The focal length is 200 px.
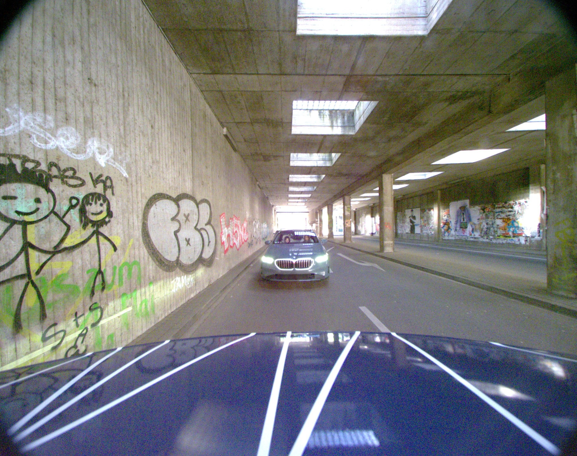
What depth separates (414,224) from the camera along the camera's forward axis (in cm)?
2151

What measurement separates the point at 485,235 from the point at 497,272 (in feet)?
31.3

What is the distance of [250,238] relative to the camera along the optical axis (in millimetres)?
11406

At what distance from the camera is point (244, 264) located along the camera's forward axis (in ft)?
30.4

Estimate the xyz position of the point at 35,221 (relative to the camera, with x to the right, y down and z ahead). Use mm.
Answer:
(-2141, -71, 1707)

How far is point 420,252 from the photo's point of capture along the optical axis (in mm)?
12178

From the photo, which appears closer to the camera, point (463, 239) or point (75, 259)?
point (75, 259)

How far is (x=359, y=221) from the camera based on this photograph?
37728 millimetres

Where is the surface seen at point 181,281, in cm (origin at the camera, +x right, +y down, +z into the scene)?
(-214, 102, 402)

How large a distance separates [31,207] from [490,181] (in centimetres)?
1944

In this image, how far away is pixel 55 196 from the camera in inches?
73.8

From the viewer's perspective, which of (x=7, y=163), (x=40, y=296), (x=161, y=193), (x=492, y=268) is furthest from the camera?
(x=492, y=268)

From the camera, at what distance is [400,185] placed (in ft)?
54.2

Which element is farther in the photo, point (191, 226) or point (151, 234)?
point (191, 226)

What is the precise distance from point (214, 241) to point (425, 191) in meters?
20.6

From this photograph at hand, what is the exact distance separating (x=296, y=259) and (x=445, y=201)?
1797cm

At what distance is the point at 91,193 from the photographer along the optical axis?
2.22 meters

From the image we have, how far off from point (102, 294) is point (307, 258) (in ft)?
13.1

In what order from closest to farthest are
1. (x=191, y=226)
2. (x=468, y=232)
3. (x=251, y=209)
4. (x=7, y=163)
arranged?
1. (x=7, y=163)
2. (x=191, y=226)
3. (x=251, y=209)
4. (x=468, y=232)

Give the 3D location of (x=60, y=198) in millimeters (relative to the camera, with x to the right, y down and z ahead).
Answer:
(-2164, -298, 1912)

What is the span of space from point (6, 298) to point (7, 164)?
102 cm

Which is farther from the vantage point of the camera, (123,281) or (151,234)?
(151,234)

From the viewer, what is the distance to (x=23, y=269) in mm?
1643
